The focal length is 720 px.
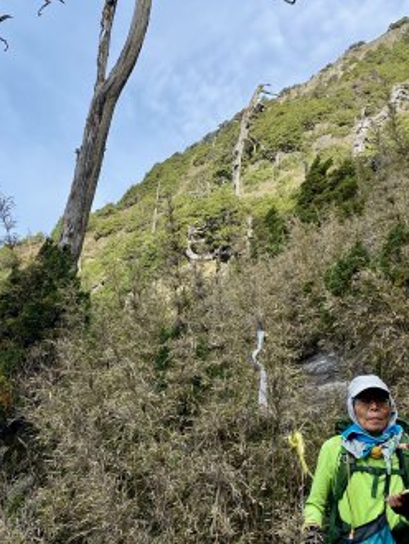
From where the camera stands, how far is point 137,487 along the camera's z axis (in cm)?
378

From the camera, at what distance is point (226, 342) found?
4829mm

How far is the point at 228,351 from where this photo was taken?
4.78 m

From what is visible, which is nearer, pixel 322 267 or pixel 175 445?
pixel 175 445

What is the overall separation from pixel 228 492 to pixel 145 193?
39.3 meters

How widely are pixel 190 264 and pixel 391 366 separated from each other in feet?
7.62

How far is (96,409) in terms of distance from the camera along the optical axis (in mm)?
4190

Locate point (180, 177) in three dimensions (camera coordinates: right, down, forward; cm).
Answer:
(-141, -557, 4205)

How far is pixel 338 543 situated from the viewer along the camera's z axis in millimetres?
3222

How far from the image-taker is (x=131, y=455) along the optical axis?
377 cm

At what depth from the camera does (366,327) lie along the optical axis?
15.9ft

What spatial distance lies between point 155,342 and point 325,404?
123 centimetres

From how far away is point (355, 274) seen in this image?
18.5ft

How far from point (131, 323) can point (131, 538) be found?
2.18m

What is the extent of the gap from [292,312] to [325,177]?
10.5m

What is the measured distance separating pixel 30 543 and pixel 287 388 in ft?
5.25

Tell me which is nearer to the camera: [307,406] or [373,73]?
[307,406]

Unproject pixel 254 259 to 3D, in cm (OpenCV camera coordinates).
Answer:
(75, -19, 1085)

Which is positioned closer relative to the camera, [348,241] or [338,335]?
[338,335]

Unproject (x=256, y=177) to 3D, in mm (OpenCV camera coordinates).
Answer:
(2269, -4173, 31659)

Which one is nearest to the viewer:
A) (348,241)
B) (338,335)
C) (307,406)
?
(307,406)

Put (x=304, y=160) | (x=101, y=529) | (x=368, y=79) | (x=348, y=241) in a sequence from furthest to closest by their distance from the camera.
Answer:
(x=368, y=79) → (x=304, y=160) → (x=348, y=241) → (x=101, y=529)

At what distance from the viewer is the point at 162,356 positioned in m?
4.68
